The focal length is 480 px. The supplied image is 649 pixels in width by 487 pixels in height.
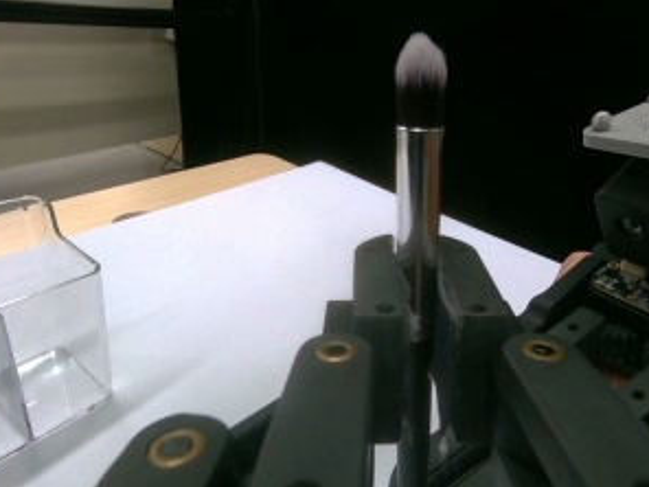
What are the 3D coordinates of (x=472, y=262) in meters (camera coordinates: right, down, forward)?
(0.030, 0.004, 0.094)

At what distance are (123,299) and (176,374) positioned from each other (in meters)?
0.08

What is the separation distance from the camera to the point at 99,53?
4.933 feet

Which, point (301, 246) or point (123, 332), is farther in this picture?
point (301, 246)

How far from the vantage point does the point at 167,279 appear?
374mm

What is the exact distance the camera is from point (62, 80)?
4.752ft

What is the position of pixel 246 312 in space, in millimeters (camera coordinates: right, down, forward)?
(-56, 50, 354)

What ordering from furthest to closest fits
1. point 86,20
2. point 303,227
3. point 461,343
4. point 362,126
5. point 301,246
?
point 362,126 > point 86,20 > point 303,227 > point 301,246 > point 461,343

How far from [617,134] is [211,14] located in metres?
1.32

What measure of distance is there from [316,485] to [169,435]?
0.02m

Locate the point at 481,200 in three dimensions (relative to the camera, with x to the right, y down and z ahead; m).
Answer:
(0.353, -0.096, 1.044)

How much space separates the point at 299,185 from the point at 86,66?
1237 millimetres

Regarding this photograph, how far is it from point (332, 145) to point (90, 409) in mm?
1130

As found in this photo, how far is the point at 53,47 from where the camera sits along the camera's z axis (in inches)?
54.90

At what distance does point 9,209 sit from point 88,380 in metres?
0.09

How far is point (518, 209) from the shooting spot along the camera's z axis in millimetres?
988

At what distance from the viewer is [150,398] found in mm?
278

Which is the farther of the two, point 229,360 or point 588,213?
point 588,213

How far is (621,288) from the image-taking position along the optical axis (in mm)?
151

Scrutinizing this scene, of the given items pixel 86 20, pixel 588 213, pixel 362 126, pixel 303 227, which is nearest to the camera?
pixel 303 227

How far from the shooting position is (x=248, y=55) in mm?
1389

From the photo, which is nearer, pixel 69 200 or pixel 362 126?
pixel 69 200

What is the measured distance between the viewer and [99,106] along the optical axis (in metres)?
1.57
